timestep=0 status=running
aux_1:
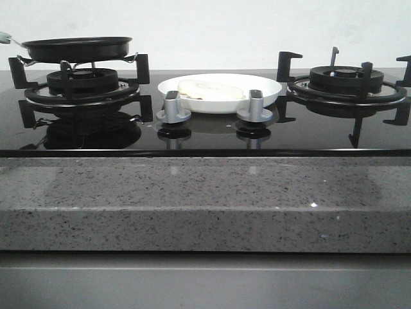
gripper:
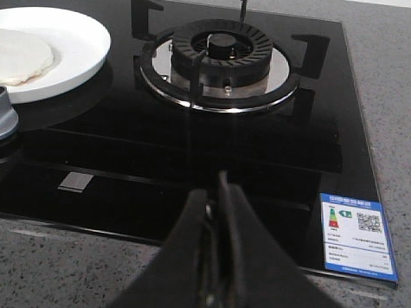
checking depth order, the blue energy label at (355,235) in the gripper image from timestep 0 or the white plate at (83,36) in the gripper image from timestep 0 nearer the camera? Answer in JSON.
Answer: {"estimate": "blue energy label"}
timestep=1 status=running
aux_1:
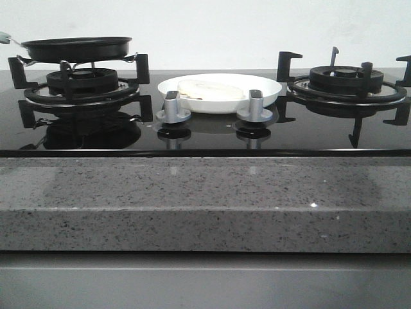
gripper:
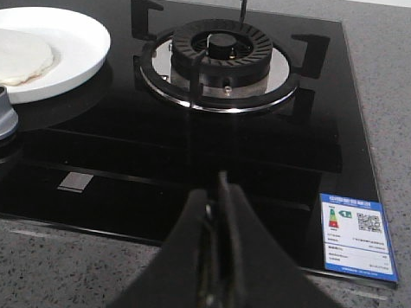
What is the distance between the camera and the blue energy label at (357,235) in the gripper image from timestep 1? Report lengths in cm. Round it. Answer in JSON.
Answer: {"estimate_cm": 30}
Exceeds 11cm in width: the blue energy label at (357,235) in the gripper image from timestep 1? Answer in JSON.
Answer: {"estimate": false}
